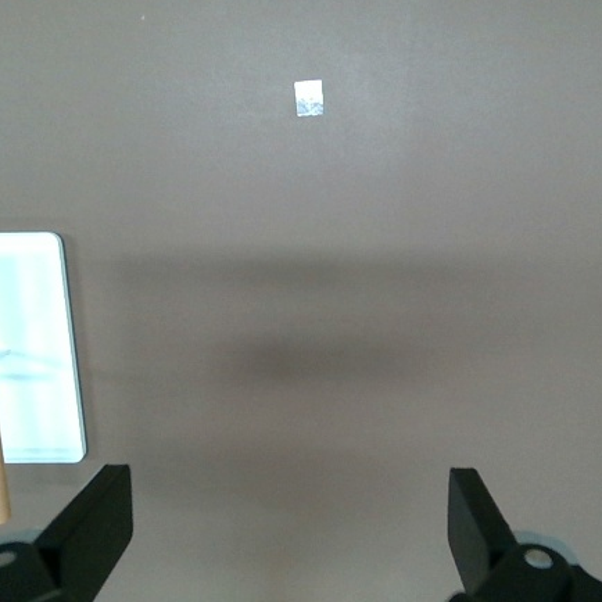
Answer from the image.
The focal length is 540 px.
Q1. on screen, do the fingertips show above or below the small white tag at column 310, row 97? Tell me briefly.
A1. In the shot, the fingertips are below the small white tag at column 310, row 97.

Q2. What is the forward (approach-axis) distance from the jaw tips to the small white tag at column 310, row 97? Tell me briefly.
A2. 33.9 centimetres.

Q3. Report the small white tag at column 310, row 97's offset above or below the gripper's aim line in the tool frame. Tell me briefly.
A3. 19.4 centimetres up in the wrist view.

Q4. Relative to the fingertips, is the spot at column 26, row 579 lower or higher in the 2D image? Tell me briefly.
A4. In the 2D image, the spot at column 26, row 579 appears lower than the fingertips.

